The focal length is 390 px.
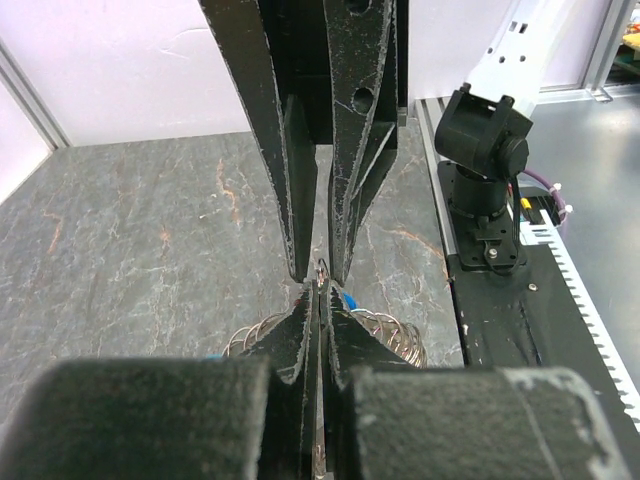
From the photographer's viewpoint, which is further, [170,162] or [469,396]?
[170,162]

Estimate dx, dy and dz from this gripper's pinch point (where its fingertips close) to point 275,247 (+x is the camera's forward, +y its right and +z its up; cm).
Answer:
(34.5, -6.1, 1.1)

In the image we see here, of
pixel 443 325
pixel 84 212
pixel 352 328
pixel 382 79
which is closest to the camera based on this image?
pixel 352 328

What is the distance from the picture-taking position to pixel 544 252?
0.431 metres

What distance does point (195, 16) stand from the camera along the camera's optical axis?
622 millimetres

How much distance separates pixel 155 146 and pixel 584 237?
692mm

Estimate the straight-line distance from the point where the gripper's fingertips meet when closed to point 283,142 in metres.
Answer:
0.061

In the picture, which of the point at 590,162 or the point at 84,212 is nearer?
the point at 590,162

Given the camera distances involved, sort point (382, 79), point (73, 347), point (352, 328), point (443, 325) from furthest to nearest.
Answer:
1. point (73, 347)
2. point (443, 325)
3. point (382, 79)
4. point (352, 328)

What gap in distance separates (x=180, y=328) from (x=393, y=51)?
37.9 cm

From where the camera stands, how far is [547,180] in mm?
516

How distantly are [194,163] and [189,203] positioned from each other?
4.31 inches

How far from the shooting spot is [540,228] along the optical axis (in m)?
0.459

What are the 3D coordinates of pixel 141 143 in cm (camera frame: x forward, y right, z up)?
(73.5, -34.7, 18.4)

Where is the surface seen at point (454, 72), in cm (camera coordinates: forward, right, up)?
(67.7, 22.4, 29.4)

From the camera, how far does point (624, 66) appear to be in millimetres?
674

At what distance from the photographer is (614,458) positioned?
0.029m

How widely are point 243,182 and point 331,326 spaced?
1.737ft

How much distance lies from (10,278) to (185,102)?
40.7cm

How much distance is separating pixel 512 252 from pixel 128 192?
563mm

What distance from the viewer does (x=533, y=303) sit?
387 mm

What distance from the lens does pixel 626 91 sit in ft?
2.115

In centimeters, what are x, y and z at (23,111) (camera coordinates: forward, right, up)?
(73.7, -57.5, 24.7)

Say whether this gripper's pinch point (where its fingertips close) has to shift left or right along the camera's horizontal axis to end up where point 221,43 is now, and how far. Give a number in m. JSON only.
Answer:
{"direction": "left", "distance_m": 0.035}

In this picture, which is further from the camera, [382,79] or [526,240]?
[526,240]

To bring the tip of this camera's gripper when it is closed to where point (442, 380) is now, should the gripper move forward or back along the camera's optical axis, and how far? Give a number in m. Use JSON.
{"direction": "back", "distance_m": 0.117}

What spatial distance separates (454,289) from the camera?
415 mm
